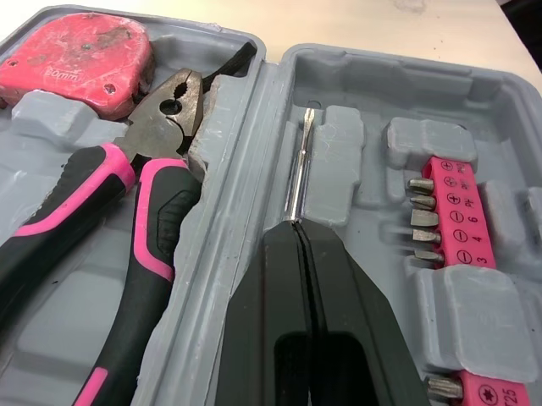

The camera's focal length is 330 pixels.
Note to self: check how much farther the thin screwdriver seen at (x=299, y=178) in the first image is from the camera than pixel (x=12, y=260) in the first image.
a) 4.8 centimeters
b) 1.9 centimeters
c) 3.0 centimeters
c
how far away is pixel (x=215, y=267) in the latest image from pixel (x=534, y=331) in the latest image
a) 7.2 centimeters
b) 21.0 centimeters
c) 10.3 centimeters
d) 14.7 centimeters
c
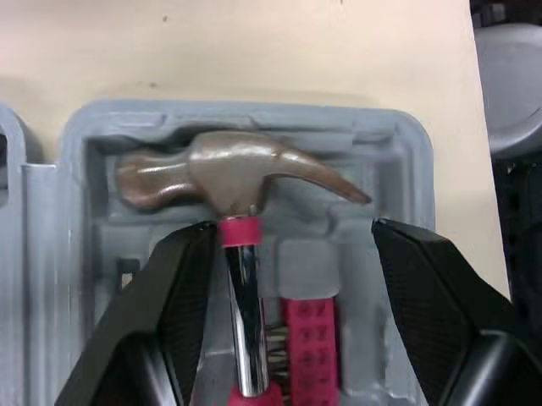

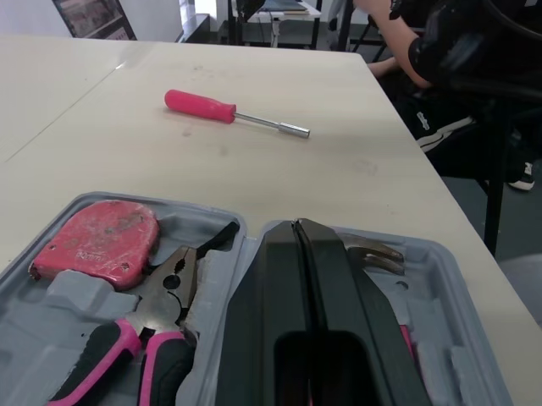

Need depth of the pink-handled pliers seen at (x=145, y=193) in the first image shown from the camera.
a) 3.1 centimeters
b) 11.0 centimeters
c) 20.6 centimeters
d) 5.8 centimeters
b
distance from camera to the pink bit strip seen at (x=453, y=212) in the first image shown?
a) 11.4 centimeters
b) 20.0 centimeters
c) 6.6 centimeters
a
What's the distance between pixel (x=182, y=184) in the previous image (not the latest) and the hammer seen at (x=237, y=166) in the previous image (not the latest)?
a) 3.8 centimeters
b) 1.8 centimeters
b
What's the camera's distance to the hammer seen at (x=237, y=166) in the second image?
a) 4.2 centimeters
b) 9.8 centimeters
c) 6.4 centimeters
b
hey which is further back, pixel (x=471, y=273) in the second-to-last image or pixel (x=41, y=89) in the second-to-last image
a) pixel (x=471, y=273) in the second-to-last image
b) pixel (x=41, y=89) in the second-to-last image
b
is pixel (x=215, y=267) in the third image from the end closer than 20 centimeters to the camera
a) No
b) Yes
b
